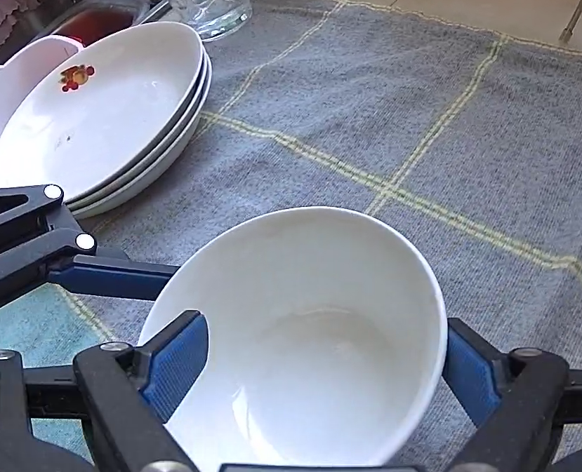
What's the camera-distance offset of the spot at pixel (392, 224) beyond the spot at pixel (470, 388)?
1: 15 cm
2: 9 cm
1: 15 cm
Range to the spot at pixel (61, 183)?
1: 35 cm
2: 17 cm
1: 35 cm
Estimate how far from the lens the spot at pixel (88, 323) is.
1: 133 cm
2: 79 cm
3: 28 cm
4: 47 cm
3: 28 cm
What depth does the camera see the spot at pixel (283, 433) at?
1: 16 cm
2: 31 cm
1: 16 cm
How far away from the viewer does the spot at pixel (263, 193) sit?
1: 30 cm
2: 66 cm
1: 30 cm
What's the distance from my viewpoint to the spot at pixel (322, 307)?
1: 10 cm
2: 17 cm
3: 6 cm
2: 17 cm
